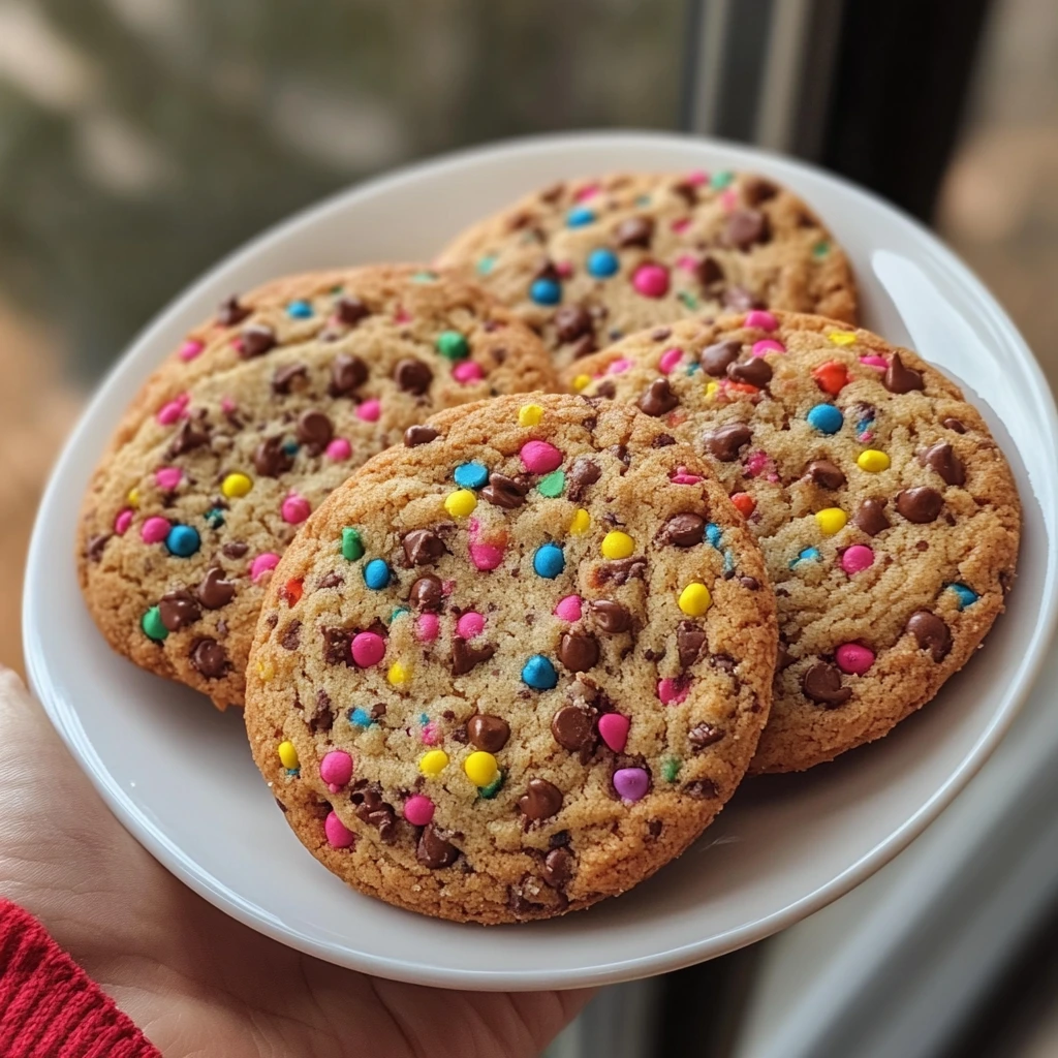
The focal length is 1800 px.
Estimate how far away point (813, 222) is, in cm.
37.1
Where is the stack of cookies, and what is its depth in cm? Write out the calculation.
Location: (548, 534)
Edge pixels: (91, 611), (1005, 465)
Span in pixels = sqrt((1005 - 91)^2 + (611 - 465)^2) = 926 px
Actual span ≈ 16.3 cm
Distance = focal length * actual span / span in pixels = 1800 * 16.3 / 926 = 31.7 cm
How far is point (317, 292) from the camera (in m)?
0.38
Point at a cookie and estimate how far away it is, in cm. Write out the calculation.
Location: (512, 660)
Edge pixels: (317, 854), (707, 470)
Span in pixels = sqrt((707 - 317)^2 + (854 - 470)^2) = 547 px
Actual span ≈ 9.3 cm
Distance = focal length * actual span / span in pixels = 1800 * 9.3 / 547 = 30.6 cm
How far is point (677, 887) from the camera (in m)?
0.31
